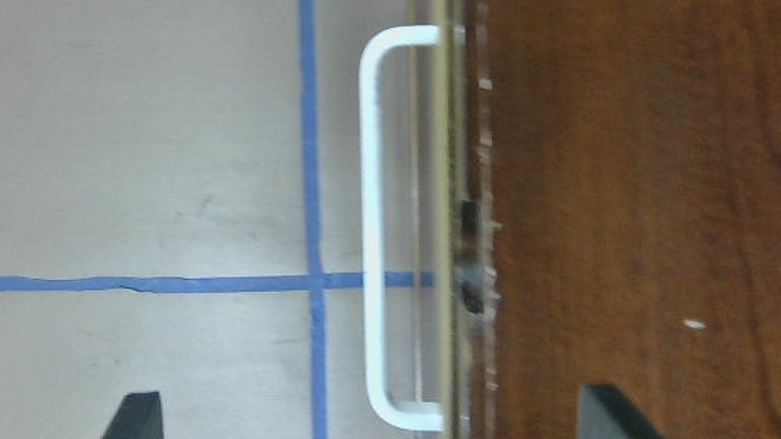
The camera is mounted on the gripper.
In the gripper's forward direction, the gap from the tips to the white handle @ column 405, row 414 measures 0.150 m.
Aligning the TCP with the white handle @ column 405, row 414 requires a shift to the right.
